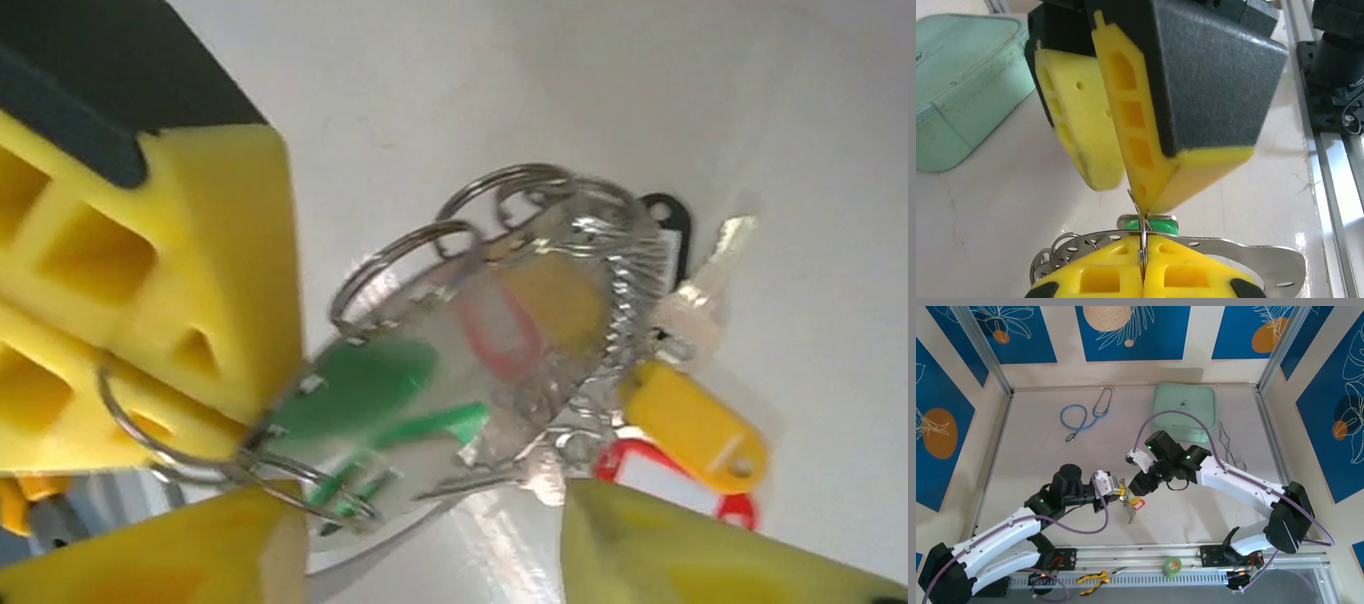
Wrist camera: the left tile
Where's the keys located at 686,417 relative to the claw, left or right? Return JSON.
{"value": "right"}
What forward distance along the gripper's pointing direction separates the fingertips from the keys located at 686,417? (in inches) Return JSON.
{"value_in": 4}
